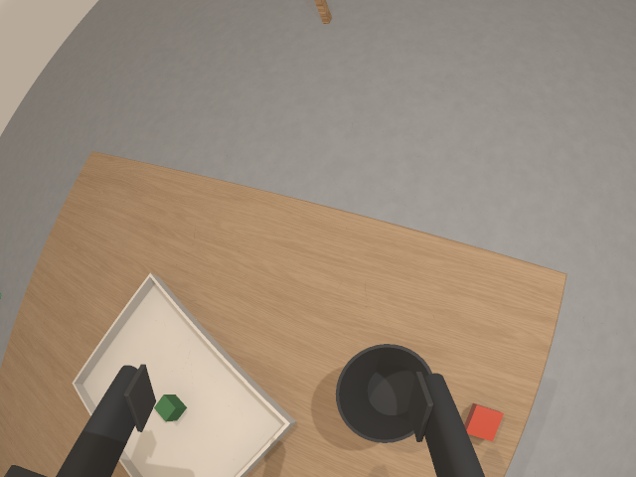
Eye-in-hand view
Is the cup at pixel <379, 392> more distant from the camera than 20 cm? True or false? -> true
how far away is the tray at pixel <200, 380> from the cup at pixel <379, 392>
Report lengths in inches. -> 8.7 in
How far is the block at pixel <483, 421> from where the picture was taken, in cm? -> Close to 31.0 cm.
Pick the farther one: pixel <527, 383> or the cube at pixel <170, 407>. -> That would be the cube at pixel <170, 407>.
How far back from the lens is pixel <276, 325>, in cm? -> It's 43.6 cm away.
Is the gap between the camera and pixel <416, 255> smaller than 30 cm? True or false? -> false
